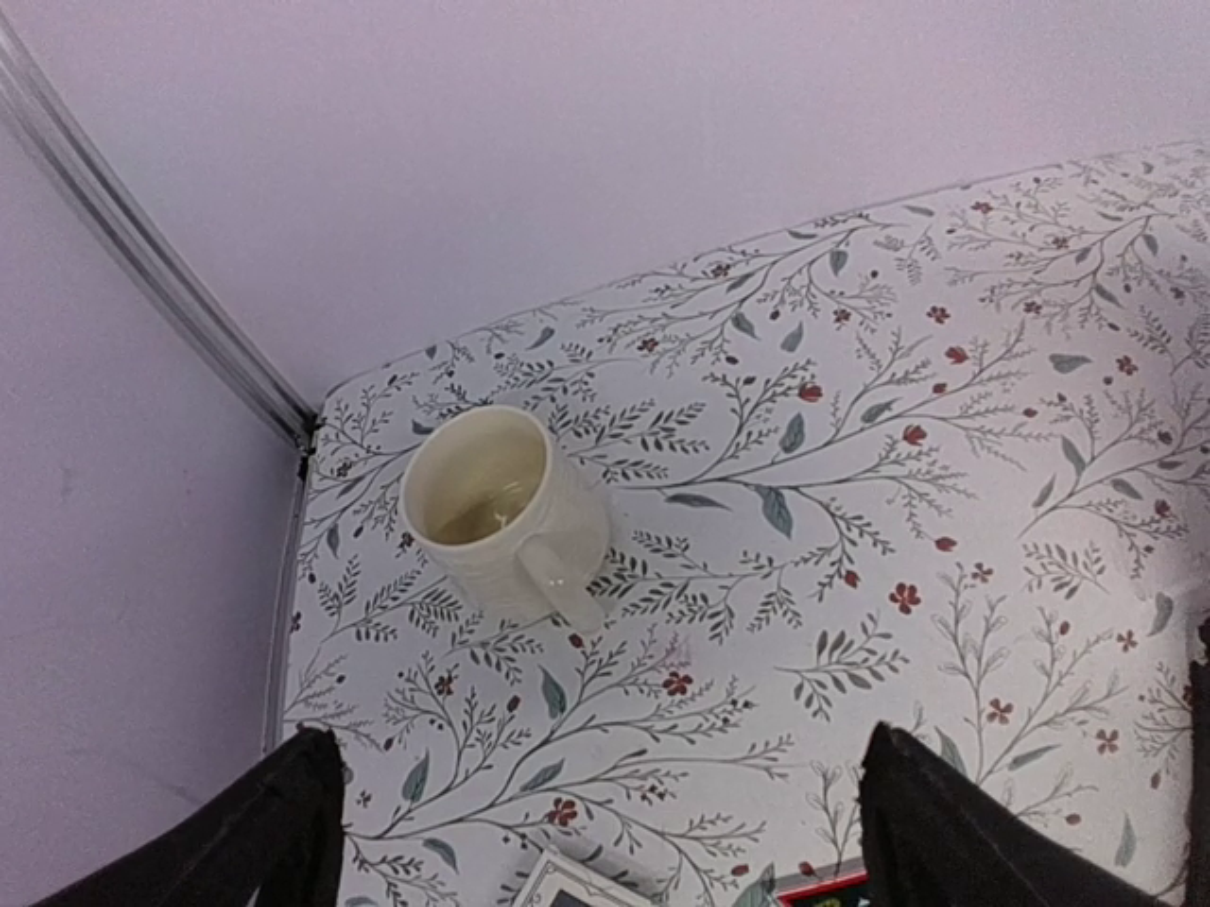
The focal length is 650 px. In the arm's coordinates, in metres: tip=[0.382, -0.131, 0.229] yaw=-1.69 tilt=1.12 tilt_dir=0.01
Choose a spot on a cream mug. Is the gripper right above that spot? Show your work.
Cream mug: pixel (522, 539)
Going straight down, the gripper lands at: (731, 833)
Error right in the image ≈ -0.082 m
Error up in the image ≈ 0.137 m
Image right, in the arm's axes = (cos(yaw), sin(yaw)) = (cos(-1.69), sin(-1.69)) = (-0.119, -0.993)
Image up, in the arm's axes = (-sin(yaw), cos(yaw)) = (0.993, -0.119)
Move = error right × image right + error up × image up = -0.082 × (-0.119, -0.993) + 0.137 × (0.993, -0.119) = (0.146, 0.065) m
Target = tip + move = (0.382, -0.131) + (0.146, 0.065) = (0.528, -0.066) m
Length of the move = √(0.146² + 0.065²) = 0.160 m
Lined up (within 0.02 m)? 0.160 ≥ 0.02, so no
